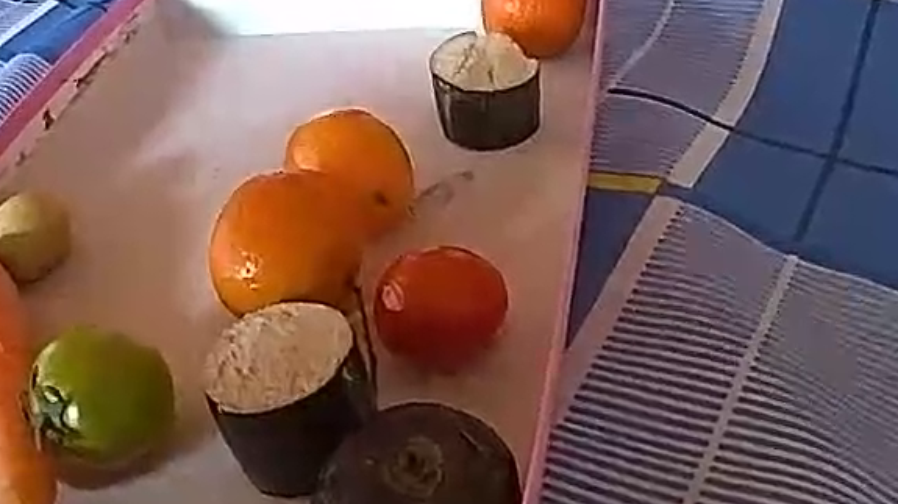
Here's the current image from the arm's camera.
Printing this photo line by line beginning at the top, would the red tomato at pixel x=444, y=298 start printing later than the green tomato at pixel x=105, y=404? no
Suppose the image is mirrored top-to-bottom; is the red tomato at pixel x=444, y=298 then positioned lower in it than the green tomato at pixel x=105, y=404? yes
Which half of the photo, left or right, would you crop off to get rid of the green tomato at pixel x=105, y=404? left
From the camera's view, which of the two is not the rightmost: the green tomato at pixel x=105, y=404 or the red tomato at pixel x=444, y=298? the green tomato
